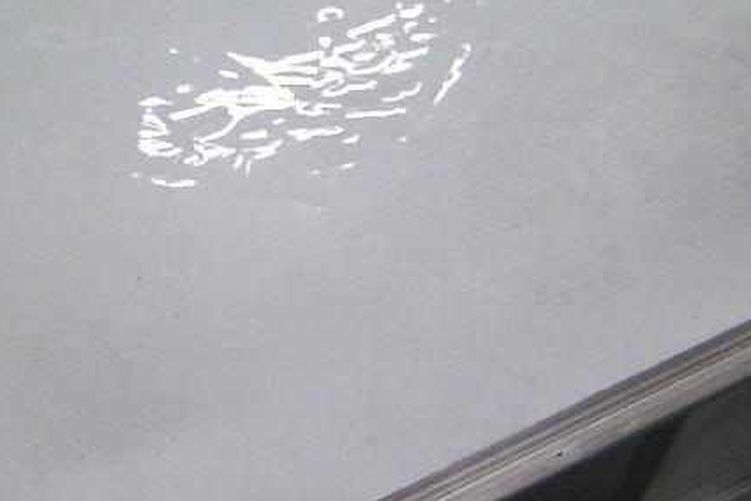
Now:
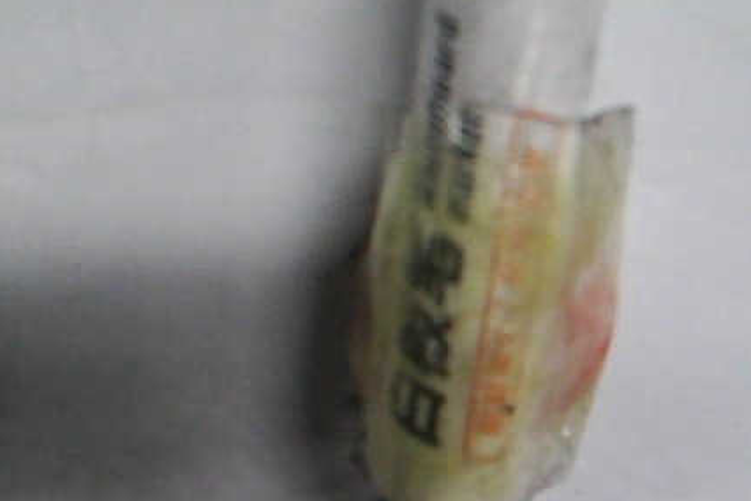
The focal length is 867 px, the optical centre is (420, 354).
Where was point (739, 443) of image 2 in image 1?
[130, 315]
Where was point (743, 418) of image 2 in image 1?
[124, 300]
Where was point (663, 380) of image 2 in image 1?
[63, 288]
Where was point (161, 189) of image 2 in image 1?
out of view
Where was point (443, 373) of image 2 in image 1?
out of view
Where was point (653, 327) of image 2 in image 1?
[39, 260]
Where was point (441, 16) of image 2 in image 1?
out of view
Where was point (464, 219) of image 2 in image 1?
out of view
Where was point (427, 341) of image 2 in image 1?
out of view
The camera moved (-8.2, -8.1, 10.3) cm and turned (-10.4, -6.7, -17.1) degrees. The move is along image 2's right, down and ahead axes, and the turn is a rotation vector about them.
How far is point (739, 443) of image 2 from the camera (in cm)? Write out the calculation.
Match in image 1: (130, 315)
Lens distortion: small
Corrected for the turn = (130, 315) rotated by (10.4, 6.7, 17.1) degrees = (278, 90)
Shift in x = 278 - 739 = -461 px
Pixels from centre = 278 - 420 = -142 px
Depth = (focal length * move right - pixels from centre * move ahead) / shift = (867 * (-8.2) - (-142) * 10.3) / (-461) = (-7109.4 - (-1462.6)) / (-461) = -5646.8 / (-461) = 12.2 cm
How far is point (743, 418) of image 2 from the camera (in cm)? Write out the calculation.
Match in image 1: (124, 300)
Lens distortion: small
Corrected for the turn = (124, 300) rotated by (10.4, 6.7, 17.1) degrees = (276, 73)
Shift in x = 276 - 743 = -467 px
Pixels from centre = 276 - 420 = -144 px
Depth = (focal length * move right - pixels from centre * move ahead) / shift = (867 * (-8.2) - (-144) * 10.3) / (-467) = (-7109.4 - (-1483.2)) / (-467) = -5626.2 / (-467) = 12.0 cm
